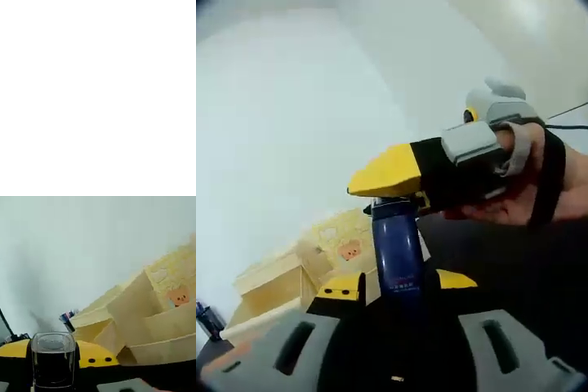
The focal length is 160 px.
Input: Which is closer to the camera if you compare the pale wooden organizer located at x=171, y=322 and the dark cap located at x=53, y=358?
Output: the dark cap
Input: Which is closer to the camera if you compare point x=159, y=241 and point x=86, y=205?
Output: point x=159, y=241
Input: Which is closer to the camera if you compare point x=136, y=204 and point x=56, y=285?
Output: point x=136, y=204
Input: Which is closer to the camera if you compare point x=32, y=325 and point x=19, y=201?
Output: point x=19, y=201
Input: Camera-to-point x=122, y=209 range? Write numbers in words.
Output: forty-four centimetres
